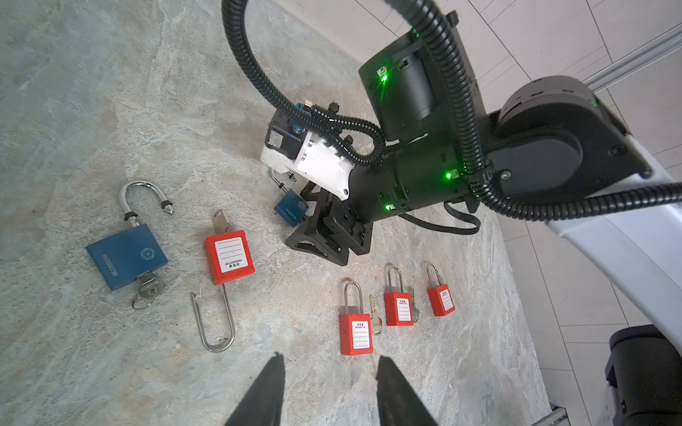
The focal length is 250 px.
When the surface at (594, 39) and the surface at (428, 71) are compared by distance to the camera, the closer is the surface at (428, 71).
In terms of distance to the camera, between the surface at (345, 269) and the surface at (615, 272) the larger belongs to the surface at (345, 269).
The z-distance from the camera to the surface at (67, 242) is 19.5 cm.
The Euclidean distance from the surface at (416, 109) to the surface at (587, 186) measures 11.0 cm.
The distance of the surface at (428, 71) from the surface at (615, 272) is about 18.3 cm.
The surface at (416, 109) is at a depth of 18.4 cm.
